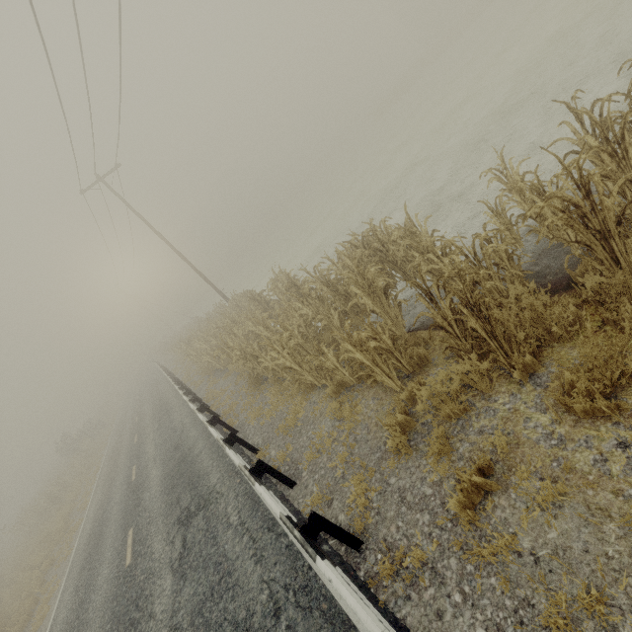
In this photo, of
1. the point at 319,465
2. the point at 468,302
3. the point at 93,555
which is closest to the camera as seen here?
the point at 468,302

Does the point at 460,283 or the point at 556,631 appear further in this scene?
the point at 460,283

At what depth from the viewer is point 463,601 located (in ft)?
9.90

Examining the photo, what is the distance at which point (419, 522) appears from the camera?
3814 millimetres

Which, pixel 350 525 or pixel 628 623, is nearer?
pixel 628 623

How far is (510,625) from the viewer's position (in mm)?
2689

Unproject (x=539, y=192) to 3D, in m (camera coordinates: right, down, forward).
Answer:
(3.34, -1.85, 4.71)

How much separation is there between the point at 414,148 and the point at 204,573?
22.2 meters

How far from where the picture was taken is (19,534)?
91.0ft

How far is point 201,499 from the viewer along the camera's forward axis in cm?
782

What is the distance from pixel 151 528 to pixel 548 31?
86.4 feet

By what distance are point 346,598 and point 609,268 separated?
477cm

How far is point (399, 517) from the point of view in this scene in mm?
4035

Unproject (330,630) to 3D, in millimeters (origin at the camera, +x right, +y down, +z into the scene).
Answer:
(161, 3540, 3557)

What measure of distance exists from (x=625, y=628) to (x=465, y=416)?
2159 millimetres

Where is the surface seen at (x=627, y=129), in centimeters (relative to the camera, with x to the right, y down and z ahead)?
(453, -270, 459)

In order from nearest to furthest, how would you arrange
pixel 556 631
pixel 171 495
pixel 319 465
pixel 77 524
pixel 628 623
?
pixel 628 623 < pixel 556 631 < pixel 319 465 < pixel 171 495 < pixel 77 524

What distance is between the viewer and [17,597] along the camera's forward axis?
14773 mm

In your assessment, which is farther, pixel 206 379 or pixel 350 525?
pixel 206 379

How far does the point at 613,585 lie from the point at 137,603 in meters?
8.40

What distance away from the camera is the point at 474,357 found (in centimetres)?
395

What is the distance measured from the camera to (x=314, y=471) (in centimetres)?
581
